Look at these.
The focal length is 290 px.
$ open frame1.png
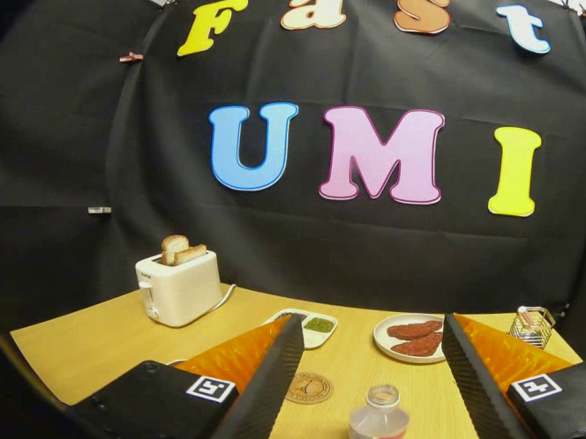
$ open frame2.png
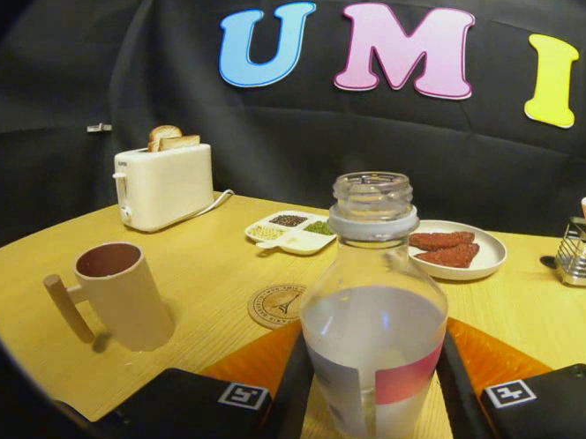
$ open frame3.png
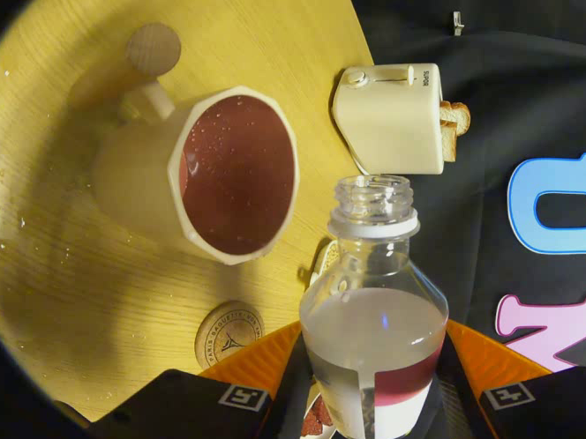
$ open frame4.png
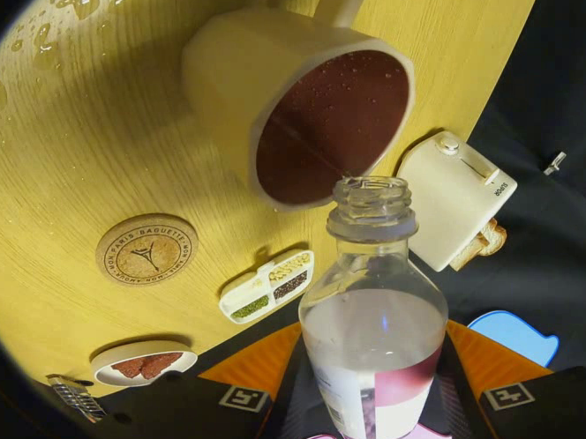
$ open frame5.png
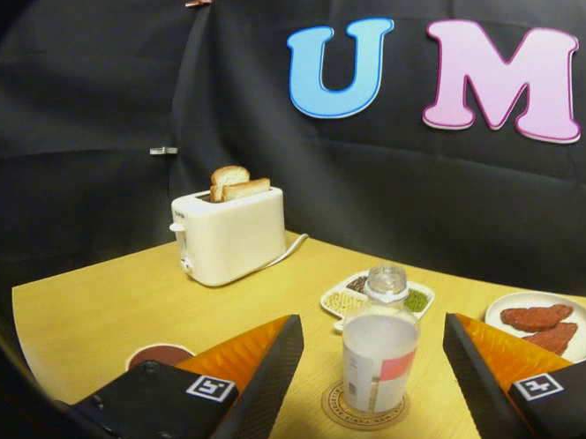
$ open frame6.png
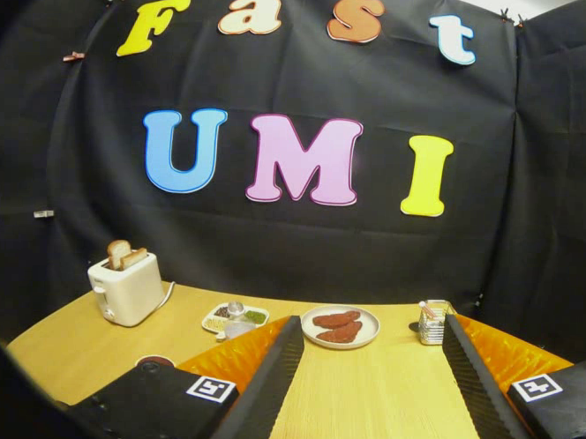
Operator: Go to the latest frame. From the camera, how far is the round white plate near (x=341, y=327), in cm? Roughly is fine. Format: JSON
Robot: {"result_cm": 67}
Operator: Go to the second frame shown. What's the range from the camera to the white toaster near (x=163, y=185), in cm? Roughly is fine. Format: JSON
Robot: {"result_cm": 52}
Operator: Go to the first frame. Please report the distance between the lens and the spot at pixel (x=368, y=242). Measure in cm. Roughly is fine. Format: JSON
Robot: {"result_cm": 79}
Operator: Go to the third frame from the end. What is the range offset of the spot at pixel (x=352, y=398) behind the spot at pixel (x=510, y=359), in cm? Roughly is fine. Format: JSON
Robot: {"result_cm": 3}
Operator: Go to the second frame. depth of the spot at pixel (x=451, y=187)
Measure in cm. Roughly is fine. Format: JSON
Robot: {"result_cm": 61}
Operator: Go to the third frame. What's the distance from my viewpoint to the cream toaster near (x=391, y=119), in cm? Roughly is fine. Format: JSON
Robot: {"result_cm": 35}
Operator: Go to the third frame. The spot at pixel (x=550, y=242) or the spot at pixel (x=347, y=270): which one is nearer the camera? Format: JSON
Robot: {"result": "spot at pixel (x=347, y=270)"}
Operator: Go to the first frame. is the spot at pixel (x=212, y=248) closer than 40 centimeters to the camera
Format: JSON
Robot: {"result": false}
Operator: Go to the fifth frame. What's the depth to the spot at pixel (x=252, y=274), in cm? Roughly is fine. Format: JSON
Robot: {"result_cm": 56}
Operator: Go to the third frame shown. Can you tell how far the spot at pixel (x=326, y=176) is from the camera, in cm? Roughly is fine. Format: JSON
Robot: {"result_cm": 41}
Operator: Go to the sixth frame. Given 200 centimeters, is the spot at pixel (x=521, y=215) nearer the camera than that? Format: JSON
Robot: {"result": true}
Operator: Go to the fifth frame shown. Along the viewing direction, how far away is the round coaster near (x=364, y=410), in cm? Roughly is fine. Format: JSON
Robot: {"result_cm": 21}
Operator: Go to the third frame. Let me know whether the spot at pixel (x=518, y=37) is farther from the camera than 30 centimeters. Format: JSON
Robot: {"result": true}
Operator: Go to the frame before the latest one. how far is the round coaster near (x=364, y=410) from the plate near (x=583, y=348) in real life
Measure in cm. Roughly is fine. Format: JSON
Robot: {"result_cm": 31}
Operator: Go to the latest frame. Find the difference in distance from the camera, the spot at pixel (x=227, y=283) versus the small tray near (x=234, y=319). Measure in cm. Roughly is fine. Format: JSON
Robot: {"result_cm": 28}
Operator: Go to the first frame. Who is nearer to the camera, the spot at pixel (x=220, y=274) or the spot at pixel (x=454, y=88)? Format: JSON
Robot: {"result": "spot at pixel (x=454, y=88)"}
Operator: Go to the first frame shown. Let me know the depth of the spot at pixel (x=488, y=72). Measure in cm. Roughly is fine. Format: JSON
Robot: {"result_cm": 61}
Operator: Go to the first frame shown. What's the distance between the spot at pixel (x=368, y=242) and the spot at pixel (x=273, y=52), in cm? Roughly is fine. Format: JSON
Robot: {"result_cm": 78}
